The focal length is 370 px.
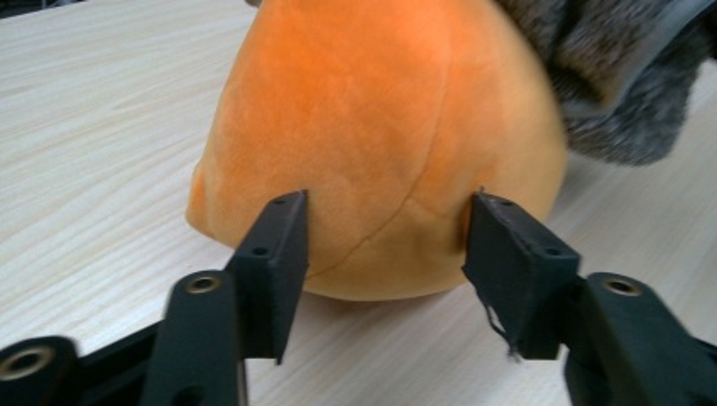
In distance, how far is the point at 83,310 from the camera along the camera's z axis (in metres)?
0.158

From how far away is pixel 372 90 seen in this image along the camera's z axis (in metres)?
0.113

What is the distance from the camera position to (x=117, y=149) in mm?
218

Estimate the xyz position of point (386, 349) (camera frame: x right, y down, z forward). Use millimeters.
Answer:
(12, 62, 155)

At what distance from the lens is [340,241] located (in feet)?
0.353

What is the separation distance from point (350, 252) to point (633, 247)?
0.562ft

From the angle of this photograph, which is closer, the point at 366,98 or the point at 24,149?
the point at 366,98

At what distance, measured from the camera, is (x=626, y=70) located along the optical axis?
11.5cm

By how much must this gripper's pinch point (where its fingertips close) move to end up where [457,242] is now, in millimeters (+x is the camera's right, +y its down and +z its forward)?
(21, 5, 0)

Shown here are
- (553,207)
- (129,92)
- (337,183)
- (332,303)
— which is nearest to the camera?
(337,183)

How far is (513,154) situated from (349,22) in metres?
0.059

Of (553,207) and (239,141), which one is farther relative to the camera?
(553,207)

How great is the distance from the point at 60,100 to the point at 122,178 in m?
0.094

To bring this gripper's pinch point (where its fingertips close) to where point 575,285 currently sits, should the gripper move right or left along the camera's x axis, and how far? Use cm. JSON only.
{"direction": "right", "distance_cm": 3.3}

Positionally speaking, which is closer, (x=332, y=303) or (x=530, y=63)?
(x=530, y=63)

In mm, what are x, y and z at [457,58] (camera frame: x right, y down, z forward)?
(30, -44, 112)

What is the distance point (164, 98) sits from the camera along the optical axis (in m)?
0.249

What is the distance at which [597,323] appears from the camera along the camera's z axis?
0.060 meters

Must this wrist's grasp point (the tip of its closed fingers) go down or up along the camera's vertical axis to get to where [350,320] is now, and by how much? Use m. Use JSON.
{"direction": "down", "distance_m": 0.044}

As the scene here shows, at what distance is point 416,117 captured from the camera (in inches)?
4.39

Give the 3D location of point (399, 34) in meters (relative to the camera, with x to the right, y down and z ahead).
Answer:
(0.012, -0.051, 0.110)

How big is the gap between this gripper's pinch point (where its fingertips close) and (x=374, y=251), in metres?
0.010

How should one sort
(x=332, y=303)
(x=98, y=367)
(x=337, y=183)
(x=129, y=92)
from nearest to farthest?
(x=98, y=367) → (x=337, y=183) → (x=332, y=303) → (x=129, y=92)

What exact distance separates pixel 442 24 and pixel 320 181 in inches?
2.43

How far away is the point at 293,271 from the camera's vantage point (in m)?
0.087

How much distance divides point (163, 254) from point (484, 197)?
15.3 cm

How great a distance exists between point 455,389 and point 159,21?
35.5 cm
